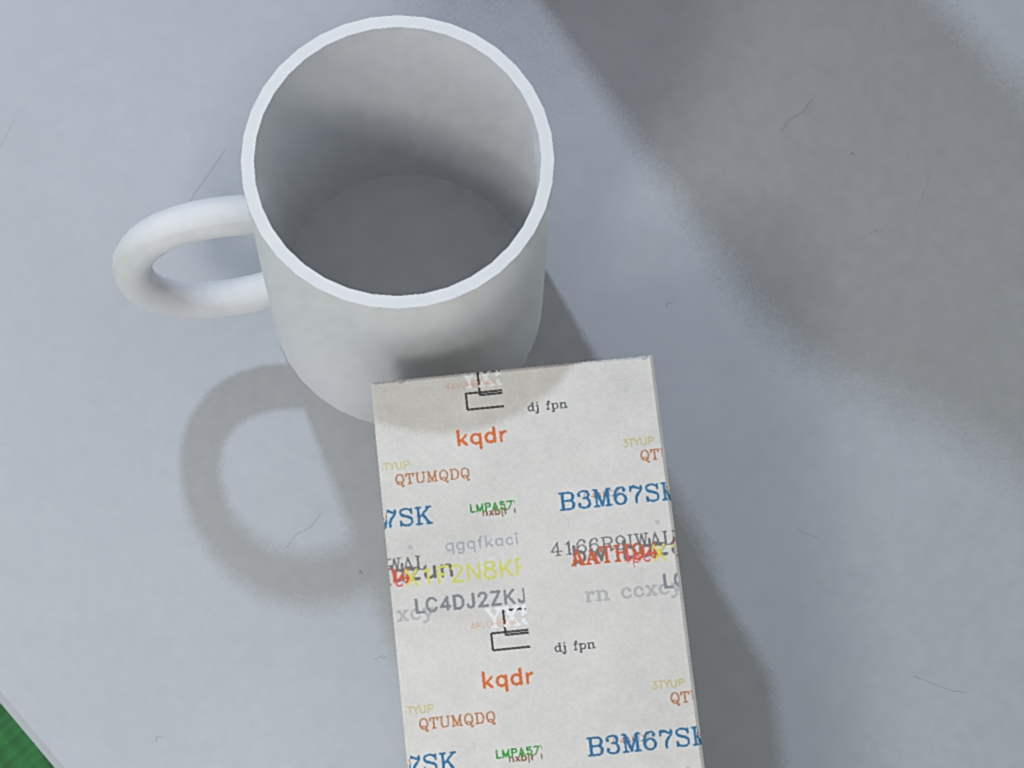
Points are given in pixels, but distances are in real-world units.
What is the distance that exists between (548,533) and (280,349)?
12.6 centimetres

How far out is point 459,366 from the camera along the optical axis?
27.35 inches

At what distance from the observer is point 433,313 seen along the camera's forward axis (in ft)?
2.120

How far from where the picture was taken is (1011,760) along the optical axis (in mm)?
715

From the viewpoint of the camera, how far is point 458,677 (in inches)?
25.24

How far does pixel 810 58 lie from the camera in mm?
771

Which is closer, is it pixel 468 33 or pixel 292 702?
pixel 468 33

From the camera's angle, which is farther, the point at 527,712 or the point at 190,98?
the point at 190,98

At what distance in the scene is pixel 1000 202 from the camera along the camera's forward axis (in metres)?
0.759

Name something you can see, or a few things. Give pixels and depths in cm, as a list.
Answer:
- mug (378,210): 75.1 cm

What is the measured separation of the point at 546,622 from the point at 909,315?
0.535 ft

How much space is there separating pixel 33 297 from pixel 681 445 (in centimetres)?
18.1

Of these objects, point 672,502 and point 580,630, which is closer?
point 580,630

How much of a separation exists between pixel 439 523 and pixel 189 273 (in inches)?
5.39

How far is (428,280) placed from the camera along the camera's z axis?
0.746m

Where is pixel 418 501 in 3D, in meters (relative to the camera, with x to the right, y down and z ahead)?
(-0.022, 0.028, 0.653)

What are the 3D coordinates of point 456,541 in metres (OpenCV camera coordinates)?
(-0.013, 0.037, 0.650)

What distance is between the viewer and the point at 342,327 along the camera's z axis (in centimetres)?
66.2
